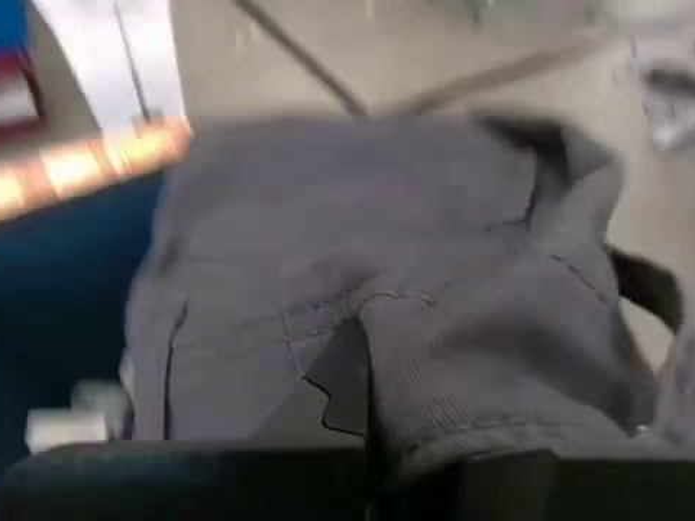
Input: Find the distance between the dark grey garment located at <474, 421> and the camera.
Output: 0.064 meters
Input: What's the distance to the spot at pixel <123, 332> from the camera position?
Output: 0.376 meters
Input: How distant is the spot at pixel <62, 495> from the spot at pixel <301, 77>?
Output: 2.328 meters
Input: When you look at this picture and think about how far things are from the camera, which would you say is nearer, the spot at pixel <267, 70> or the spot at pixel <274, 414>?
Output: The spot at pixel <274, 414>
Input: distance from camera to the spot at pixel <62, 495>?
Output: 0.035 meters
